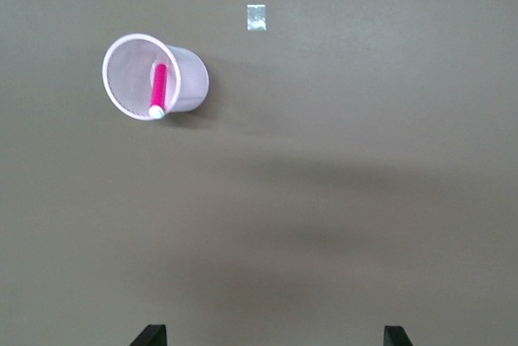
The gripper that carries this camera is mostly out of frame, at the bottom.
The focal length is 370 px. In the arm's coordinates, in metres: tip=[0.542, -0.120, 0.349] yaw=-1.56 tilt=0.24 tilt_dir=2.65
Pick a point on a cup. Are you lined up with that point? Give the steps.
Cup: at (188, 79)
Where the gripper would land: (323, 162)
Error right in the image: about -0.156 m
Error up in the image: about 0.113 m
Image right, in the arm's axes = (cos(yaw), sin(yaw)) = (cos(-1.56), sin(-1.56)) = (0.011, -1.000)
Image up, in the arm's axes = (-sin(yaw), cos(yaw)) = (1.000, 0.011)
Move = error right * image right + error up * image up = -0.156 * (0.011, -1.000) + 0.113 * (1.000, 0.011) = (0.111, 0.157) m
New position = tip + move = (0.542, -0.120) + (0.111, 0.157) = (0.653, 0.037) m
Distance to move = sqrt(0.111^2 + 0.157^2) = 0.192 m
Lined up (within 0.02 m)? 0.192 >= 0.02, so no
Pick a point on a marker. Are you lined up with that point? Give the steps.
Marker: at (159, 87)
Where the gripper would land: (323, 162)
Error right in the image: about -0.183 m
Error up in the image: about 0.104 m
Image right, in the arm's axes = (cos(yaw), sin(yaw)) = (cos(-1.56), sin(-1.56)) = (0.011, -1.000)
Image up, in the arm's axes = (-sin(yaw), cos(yaw)) = (1.000, 0.011)
Move = error right * image right + error up * image up = -0.183 * (0.011, -1.000) + 0.104 * (1.000, 0.011) = (0.102, 0.184) m
New position = tip + move = (0.542, -0.120) + (0.102, 0.184) = (0.644, 0.064) m
Distance to move = sqrt(0.102^2 + 0.184^2) = 0.210 m
Lined up (within 0.02 m)? 0.210 >= 0.02, so no
